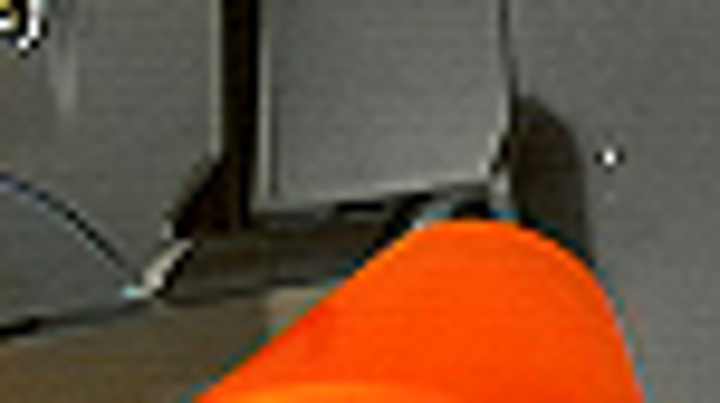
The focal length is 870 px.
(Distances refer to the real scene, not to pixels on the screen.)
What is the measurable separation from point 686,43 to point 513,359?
331 mm

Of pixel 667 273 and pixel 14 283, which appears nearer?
pixel 667 273

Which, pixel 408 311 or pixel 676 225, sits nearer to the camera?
pixel 408 311

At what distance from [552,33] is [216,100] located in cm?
22.8

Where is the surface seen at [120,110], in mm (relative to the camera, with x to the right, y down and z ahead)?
(-156, -62, 608)

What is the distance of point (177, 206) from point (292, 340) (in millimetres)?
451

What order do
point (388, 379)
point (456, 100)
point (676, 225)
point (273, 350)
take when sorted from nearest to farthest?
1. point (388, 379)
2. point (273, 350)
3. point (676, 225)
4. point (456, 100)

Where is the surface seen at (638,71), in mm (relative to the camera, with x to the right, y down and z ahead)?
(137, -64, 411)

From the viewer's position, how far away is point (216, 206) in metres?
0.557

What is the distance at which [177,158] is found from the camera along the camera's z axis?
0.574 meters

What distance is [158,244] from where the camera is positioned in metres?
0.575

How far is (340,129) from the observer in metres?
0.551

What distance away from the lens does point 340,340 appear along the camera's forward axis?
119mm

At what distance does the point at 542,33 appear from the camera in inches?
17.35

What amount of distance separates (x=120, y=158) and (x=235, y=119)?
0.290 ft

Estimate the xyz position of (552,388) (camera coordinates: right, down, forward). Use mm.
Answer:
(25, 24, 111)

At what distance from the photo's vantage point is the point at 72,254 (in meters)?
0.618

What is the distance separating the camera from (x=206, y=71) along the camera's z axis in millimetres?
571

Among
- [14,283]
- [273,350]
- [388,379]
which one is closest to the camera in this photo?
[388,379]

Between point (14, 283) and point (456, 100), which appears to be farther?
point (14, 283)

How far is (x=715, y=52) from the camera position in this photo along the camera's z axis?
39.3cm

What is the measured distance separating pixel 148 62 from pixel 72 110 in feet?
0.239

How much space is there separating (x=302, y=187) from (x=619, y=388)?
44.1 centimetres
